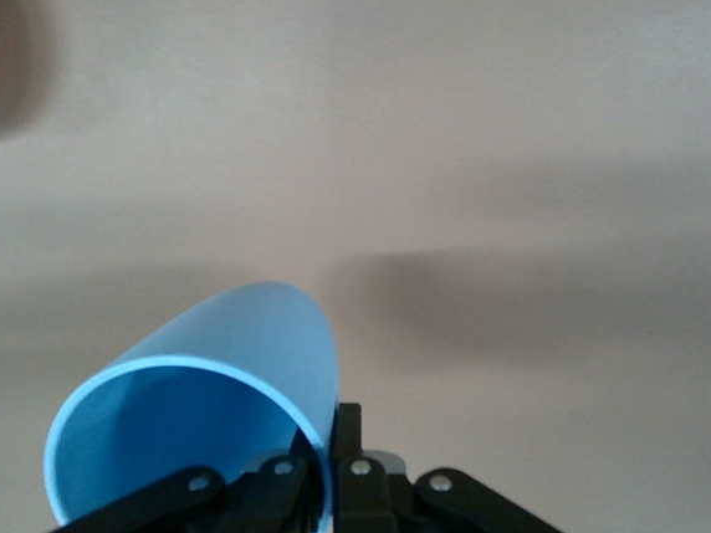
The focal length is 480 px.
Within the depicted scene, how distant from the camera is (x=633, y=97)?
11.02 inches

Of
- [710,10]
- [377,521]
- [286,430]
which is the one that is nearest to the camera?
[377,521]

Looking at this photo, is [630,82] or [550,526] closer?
[550,526]

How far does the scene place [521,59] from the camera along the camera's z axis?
11.02 inches

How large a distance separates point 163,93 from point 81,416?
22.3 cm

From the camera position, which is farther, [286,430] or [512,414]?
[512,414]

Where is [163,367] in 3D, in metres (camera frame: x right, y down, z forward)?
(-0.079, 0.041, 0.200)

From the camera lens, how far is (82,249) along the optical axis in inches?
13.56

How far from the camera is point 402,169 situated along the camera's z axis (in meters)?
0.306

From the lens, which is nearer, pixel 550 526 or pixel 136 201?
pixel 550 526

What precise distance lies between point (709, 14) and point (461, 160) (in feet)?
0.520

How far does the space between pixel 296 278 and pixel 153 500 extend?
0.233 m

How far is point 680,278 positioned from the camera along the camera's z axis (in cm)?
30.9

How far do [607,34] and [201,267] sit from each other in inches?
11.66

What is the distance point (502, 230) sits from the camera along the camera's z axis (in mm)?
311

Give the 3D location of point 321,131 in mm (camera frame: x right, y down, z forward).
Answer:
(-22, -86, 304)

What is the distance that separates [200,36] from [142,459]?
0.243m

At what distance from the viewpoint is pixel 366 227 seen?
1.049 feet

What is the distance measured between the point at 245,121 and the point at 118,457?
211 mm

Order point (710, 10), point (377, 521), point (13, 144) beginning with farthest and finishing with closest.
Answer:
point (13, 144), point (710, 10), point (377, 521)

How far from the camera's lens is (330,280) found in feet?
1.093

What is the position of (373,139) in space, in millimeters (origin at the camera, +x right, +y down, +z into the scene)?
(11, -80, 302)

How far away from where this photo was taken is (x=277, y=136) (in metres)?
0.308
